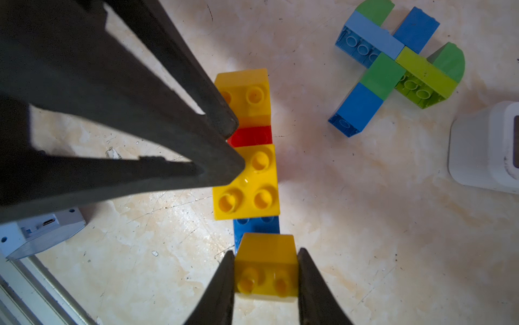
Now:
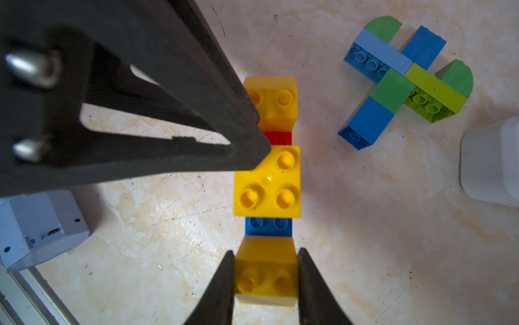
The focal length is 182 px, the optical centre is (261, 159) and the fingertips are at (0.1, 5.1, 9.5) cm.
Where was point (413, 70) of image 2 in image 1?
[405, 54]
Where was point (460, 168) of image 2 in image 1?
[449, 153]
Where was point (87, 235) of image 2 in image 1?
[84, 225]
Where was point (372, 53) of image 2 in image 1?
[363, 37]
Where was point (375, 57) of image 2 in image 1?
[366, 41]
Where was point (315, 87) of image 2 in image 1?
[306, 73]
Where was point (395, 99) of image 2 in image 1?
[385, 85]
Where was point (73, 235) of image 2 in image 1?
[69, 225]
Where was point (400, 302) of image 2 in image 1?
[386, 282]
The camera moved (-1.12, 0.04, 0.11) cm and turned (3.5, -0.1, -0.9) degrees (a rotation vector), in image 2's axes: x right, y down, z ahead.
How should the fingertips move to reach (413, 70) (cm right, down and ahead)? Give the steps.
Same point in image 1: (405, 54)
Lens distortion: small
Corrected for the turn = (405, 54) rotated by (-3.5, 0.1, 0.9) degrees = (402, 70)
Parallax in x = 402 - 413 = -11 px
Pixels from centre = 402 - 261 = 141 px
Depth = (focal length × move right - pixels from centre × move ahead) / parallax = (182 × (-1.12) - 141 × 0.11) / (-11) = (-203.84 - 15.51) / (-11) = -219.35 / (-11) = 19.9 cm
Right of the camera ≈ 16.7 cm
Down from the camera ≈ -9.2 cm
Offset = (right, down, depth) - fingertips = (16.7, -9.2, 19.9) - (0.1, 5.1, 9.5) = (16.6, -14.3, 10.4) cm
Is that point where the fingertips would close? no
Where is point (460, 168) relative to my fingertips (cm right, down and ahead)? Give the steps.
Same point in image 1: (449, 153)
Lens distortion: small, but non-square pixels can throw off triangulation
Estimated depth ≈ 20.5 cm
Right of the camera ≈ 22.6 cm
Down from the camera ≈ 0.9 cm
Offset = (right, down, depth) - fingertips = (22.6, 0.9, 20.5) - (0.1, 5.1, 9.5) = (22.5, -4.2, 11.0) cm
Is that point where the fingertips would close? no
